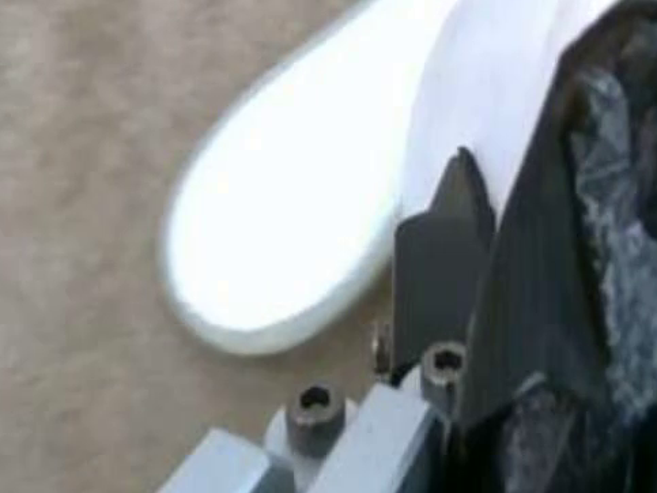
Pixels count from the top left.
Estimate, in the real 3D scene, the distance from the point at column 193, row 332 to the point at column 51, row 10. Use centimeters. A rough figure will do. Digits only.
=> 16
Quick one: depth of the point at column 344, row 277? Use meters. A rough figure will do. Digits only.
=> 0.31
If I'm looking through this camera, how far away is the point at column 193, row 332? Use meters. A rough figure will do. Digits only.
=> 0.33
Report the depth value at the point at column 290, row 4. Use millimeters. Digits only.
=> 400
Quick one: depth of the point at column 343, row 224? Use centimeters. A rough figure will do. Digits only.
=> 32
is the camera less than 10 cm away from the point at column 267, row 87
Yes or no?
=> no
